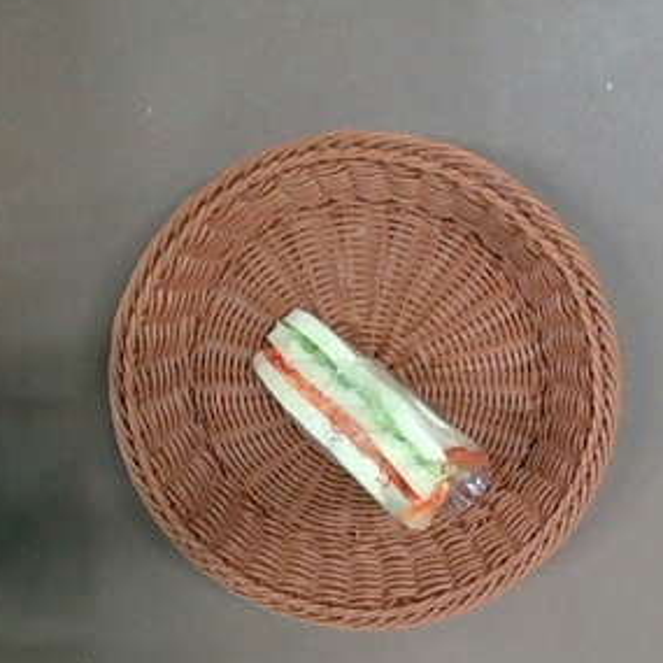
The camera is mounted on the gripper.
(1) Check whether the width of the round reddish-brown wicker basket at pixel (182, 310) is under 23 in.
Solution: yep
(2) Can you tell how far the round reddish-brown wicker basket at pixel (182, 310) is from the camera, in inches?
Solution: 21.2 in
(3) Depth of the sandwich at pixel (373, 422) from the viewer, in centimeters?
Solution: 48.3 cm
